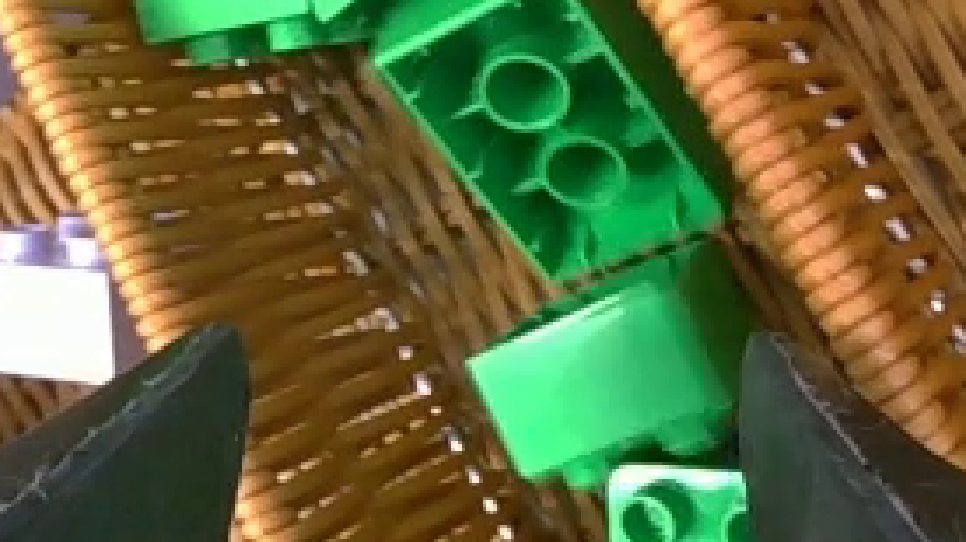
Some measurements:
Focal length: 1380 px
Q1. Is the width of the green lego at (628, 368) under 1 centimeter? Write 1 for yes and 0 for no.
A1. 0

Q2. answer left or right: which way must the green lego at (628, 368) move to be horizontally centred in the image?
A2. left

